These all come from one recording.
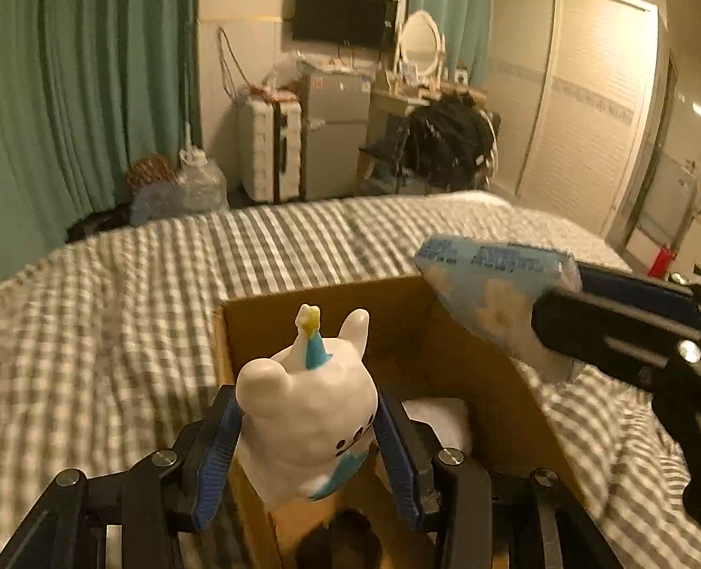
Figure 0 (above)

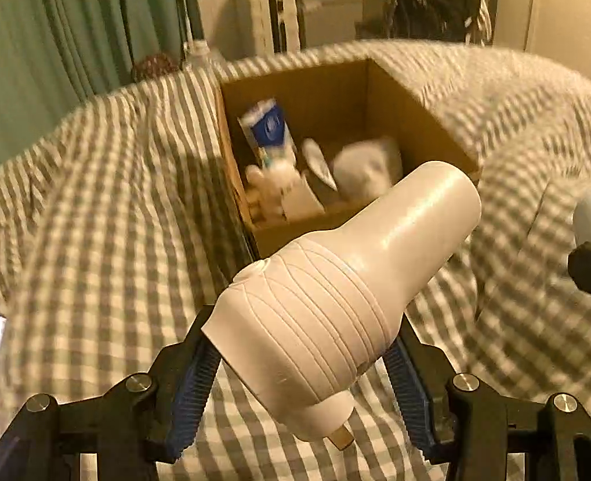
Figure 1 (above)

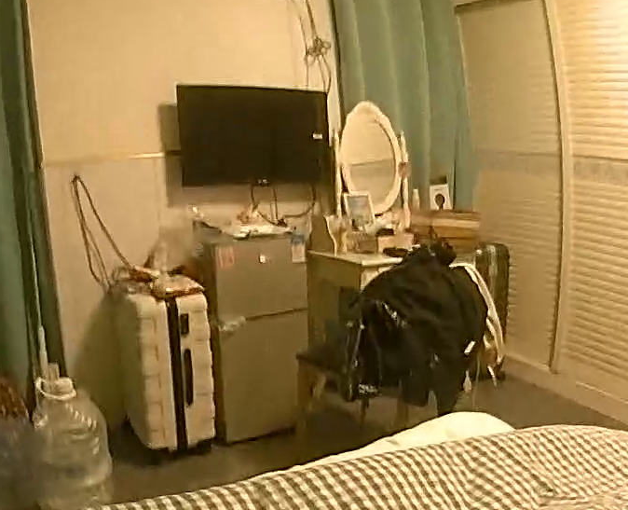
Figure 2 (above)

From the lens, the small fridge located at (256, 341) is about 221 centimeters away.
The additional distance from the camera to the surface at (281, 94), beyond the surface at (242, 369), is 39 centimeters.
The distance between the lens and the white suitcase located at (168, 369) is 198 centimeters.
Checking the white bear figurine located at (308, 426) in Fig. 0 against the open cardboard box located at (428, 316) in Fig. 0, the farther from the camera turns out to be the open cardboard box.
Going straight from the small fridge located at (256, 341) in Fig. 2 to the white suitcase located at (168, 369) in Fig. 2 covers 38 centimeters.
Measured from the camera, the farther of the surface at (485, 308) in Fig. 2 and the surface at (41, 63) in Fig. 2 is the surface at (41, 63) in Fig. 2.
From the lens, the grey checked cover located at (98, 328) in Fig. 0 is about 24 centimeters away.
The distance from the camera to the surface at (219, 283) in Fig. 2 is 211 centimeters.
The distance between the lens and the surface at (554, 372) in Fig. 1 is 19 centimeters.
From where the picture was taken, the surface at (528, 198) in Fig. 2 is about 294 centimeters away.
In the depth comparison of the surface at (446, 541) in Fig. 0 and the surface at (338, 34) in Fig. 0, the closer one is the surface at (446, 541) in Fig. 0.
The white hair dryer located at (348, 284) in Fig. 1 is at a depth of 9 centimeters.
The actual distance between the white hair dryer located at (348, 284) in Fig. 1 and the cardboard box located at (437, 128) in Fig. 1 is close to 26 centimeters.
